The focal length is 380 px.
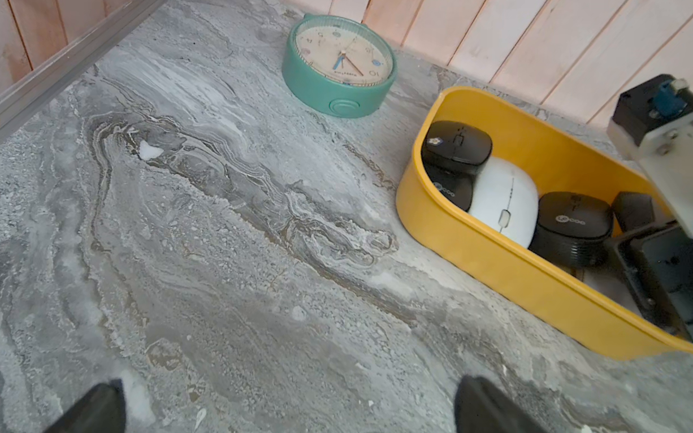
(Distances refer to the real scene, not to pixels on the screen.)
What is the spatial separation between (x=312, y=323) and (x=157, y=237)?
0.418 ft

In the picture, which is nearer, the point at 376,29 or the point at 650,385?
the point at 650,385

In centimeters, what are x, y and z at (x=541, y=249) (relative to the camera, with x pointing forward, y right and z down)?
(34.2, 15.6, 2.2)

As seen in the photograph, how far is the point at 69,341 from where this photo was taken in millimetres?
216

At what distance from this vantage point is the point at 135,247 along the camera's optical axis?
0.842ft

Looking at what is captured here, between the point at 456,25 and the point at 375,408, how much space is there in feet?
1.491

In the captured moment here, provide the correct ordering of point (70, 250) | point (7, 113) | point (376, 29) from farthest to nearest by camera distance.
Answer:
point (376, 29), point (7, 113), point (70, 250)

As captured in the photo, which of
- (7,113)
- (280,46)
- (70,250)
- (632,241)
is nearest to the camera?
(70,250)

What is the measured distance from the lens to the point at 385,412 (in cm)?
26.3

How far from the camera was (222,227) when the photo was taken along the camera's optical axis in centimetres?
28.7

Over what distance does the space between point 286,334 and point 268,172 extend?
13.2cm

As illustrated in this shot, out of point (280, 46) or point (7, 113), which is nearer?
point (7, 113)

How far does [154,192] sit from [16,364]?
0.132 metres

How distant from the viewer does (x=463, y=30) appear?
51.9 cm

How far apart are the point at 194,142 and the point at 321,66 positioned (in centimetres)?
15.1

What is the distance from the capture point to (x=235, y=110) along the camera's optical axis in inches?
13.97

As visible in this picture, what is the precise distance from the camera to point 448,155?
0.333 m

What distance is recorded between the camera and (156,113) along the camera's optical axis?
1.058 feet

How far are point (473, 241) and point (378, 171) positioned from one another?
0.366ft

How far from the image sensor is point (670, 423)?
1.089 ft

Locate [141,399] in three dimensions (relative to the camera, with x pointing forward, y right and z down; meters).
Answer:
(0.216, -0.120, 0.099)

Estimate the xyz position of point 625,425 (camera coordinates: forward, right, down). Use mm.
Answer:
(318, 194, 136)

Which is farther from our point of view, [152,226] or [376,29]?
[376,29]
